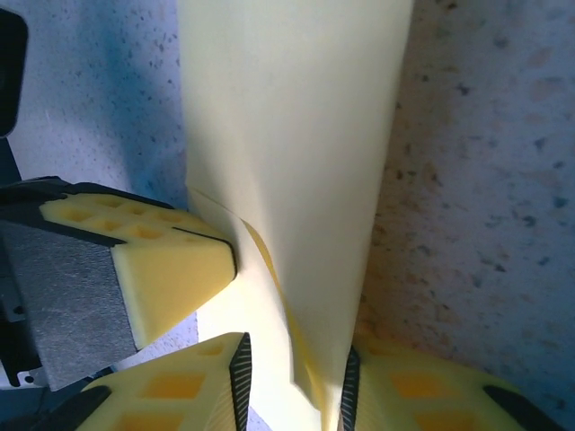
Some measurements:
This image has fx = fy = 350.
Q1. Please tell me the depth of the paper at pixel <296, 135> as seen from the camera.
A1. 8.8 cm

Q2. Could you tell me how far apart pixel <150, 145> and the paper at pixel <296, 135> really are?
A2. 9.5 cm

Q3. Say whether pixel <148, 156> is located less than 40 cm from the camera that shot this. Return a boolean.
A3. True

